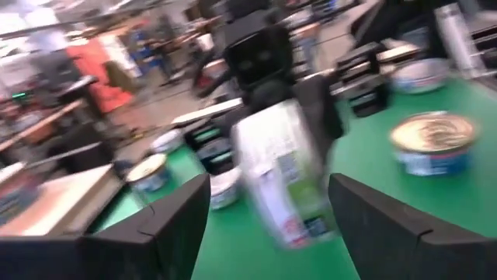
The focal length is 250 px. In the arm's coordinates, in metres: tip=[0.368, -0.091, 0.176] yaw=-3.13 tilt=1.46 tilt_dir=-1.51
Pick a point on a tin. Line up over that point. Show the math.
Tin: pixel (283, 179)
Spot straight below the gripper: (282, 208)
Gap right in the picture ≈ 0.005 m
Gap up in the picture ≈ 0.007 m
Picture right, in the arm's axes = (cos(yaw), sin(yaw)) = (cos(-3.13), sin(-3.13)) = (-1.000, -0.012)
Picture up, in the arm's axes = (-sin(yaw), cos(yaw)) = (0.012, -1.000)
Move = gap right × picture right + gap up × picture up = 0.005 × (-1.000, -0.012) + 0.007 × (0.012, -1.000) = (-0.005, -0.007) m
Goal = tip + move = (0.368, -0.091) + (-0.005, -0.007) = (0.363, -0.098) m
Distance to move = √((-0.005)² + (-0.007)²) = 0.009 m
Lined up before the move (within 0.02 m)? 0.009 < 0.02, so yes
